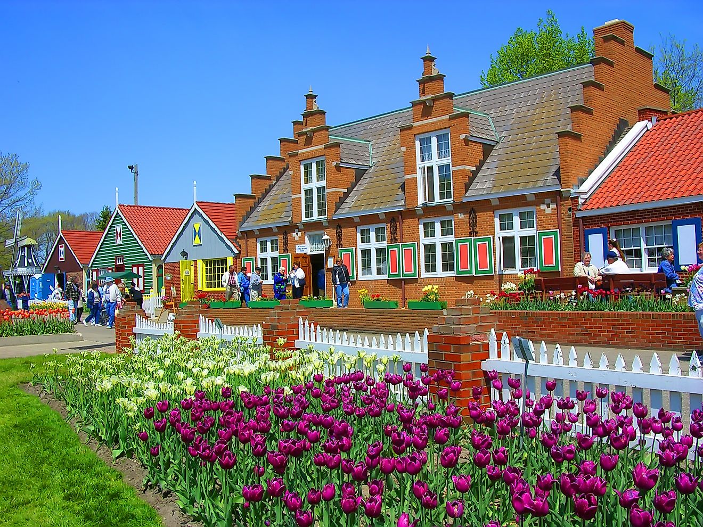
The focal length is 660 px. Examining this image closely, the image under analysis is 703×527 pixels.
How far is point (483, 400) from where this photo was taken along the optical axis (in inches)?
275

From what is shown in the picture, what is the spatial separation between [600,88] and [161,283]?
2711cm

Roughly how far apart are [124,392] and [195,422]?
2.34m

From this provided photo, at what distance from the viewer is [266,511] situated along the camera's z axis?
14.2 feet

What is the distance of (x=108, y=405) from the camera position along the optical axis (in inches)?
285

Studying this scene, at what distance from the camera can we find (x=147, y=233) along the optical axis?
40.8m

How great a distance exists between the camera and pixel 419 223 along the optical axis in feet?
76.5

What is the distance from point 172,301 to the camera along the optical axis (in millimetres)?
29094

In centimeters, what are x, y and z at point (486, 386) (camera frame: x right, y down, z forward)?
(142, 130, 696)

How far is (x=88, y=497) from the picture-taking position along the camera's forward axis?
5648 mm

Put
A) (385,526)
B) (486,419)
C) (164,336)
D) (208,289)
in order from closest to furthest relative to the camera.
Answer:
(385,526) < (486,419) < (164,336) < (208,289)

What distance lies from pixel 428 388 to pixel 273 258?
23648 millimetres

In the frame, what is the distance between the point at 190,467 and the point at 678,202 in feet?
52.2

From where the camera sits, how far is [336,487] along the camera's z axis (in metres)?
4.41

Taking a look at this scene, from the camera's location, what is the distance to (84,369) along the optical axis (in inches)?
372

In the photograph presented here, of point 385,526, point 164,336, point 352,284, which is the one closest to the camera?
point 385,526

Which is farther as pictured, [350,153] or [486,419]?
[350,153]

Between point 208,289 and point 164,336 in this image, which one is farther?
point 208,289

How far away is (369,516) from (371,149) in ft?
85.5

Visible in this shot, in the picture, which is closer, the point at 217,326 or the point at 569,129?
the point at 217,326

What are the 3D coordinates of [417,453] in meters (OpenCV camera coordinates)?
(0.43, 1.24, 4.31)

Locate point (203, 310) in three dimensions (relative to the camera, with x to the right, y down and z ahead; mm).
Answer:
(-3352, 1053, 14953)

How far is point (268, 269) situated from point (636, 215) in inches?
649
